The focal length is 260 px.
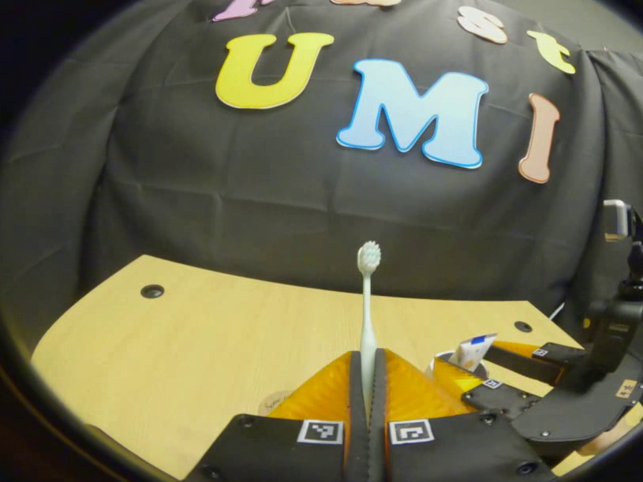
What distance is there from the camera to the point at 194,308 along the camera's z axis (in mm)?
492

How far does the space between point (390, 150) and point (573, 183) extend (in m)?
0.758

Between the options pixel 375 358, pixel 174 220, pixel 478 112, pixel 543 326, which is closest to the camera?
pixel 375 358

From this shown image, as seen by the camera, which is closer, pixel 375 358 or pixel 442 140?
pixel 375 358

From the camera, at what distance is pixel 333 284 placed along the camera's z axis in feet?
2.604

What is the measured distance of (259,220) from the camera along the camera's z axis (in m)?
0.755

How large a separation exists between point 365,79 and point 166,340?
2.893 feet

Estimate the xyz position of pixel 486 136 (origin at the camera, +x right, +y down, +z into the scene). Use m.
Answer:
(0.495, -0.379, 0.597)

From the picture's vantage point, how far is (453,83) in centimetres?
56.1

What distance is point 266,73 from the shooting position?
624 mm

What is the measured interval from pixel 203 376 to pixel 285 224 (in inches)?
20.99

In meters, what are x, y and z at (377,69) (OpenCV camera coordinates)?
(0.138, -0.589, 0.585)

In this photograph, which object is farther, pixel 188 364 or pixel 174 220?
pixel 174 220

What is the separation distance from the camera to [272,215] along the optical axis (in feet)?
2.449

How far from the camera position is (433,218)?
0.698 m

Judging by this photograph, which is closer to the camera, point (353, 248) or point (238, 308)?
point (238, 308)

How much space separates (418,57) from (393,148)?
38.4cm

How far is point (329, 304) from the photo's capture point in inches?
23.71

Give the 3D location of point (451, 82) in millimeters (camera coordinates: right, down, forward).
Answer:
(374, -571, 561)

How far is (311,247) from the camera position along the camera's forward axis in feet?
2.506

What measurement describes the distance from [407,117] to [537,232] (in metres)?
0.654

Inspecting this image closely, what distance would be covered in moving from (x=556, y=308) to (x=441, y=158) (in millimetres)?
965

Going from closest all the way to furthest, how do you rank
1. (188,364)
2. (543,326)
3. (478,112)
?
(188,364)
(543,326)
(478,112)
